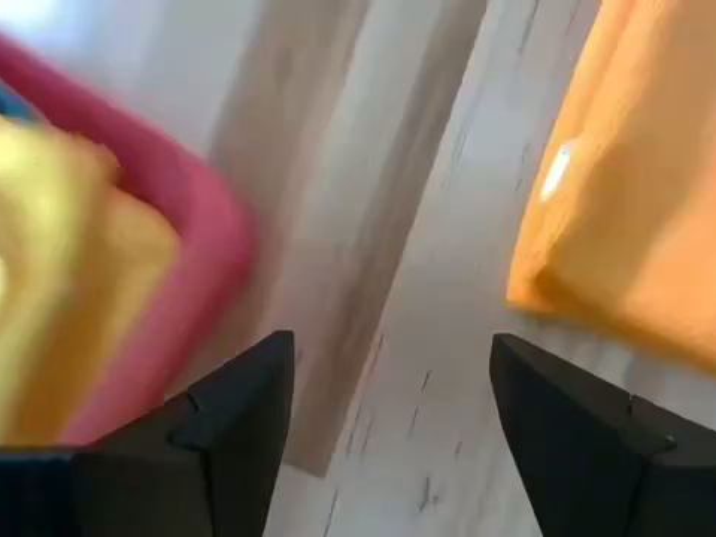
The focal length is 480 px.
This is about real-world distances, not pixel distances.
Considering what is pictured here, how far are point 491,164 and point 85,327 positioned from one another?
0.151m

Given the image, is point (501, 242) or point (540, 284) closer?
point (540, 284)

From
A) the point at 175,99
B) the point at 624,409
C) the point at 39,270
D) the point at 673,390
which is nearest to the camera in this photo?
the point at 624,409

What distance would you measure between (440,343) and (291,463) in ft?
0.247

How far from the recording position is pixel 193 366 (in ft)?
0.638

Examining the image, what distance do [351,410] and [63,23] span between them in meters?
0.206

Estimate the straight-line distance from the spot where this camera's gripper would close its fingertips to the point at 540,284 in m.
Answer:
0.069

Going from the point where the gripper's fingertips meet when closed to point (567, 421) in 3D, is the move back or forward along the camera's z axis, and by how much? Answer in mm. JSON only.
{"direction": "back", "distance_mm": 35}

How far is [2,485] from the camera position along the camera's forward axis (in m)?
0.033

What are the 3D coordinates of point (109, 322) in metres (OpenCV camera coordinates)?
(-0.079, 0.017, 0.153)

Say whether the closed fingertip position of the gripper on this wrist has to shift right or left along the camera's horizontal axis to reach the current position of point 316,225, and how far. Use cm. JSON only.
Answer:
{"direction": "left", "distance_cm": 2.7}

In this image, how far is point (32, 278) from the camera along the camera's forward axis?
141 millimetres

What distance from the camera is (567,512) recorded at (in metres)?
0.075

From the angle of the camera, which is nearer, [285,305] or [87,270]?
[87,270]

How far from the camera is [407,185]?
18.7 cm

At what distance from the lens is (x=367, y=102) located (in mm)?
190

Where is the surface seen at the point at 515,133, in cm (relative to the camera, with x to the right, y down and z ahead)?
(5.9, -5.1, 18.2)

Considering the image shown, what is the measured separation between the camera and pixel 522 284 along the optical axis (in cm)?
16.4

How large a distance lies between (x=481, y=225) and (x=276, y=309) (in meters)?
0.086

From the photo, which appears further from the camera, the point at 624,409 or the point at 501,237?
the point at 501,237

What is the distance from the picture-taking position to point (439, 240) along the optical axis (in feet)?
0.605

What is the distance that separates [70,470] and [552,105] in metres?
0.190

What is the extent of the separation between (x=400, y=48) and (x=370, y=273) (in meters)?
0.089

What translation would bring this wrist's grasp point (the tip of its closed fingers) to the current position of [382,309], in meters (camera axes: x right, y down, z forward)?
(-0.001, -0.004, 0.077)

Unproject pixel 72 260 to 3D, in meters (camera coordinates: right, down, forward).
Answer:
(-0.086, -0.002, 0.145)

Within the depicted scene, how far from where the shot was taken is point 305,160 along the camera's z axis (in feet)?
0.632

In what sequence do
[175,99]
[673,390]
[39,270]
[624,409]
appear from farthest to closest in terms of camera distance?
1. [175,99]
2. [673,390]
3. [39,270]
4. [624,409]
